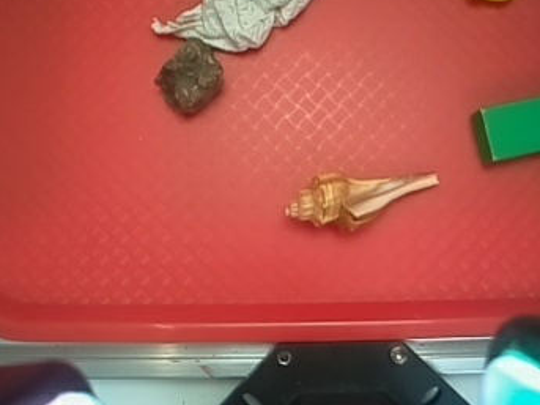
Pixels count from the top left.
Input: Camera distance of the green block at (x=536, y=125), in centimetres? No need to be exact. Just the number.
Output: 27
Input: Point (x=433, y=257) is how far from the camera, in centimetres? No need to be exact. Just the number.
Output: 28
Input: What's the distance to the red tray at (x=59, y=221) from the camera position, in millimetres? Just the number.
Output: 283
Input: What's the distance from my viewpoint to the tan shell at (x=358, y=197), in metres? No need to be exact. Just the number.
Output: 0.27
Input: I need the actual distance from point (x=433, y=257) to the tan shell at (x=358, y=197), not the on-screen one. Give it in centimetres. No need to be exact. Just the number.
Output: 6
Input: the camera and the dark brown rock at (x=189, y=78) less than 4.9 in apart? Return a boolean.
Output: false
